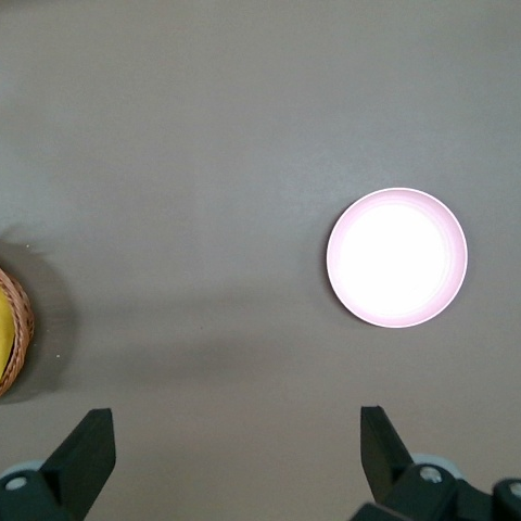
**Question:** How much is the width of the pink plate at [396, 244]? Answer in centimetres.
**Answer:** 20 cm

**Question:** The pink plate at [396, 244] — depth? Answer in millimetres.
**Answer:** 602 mm

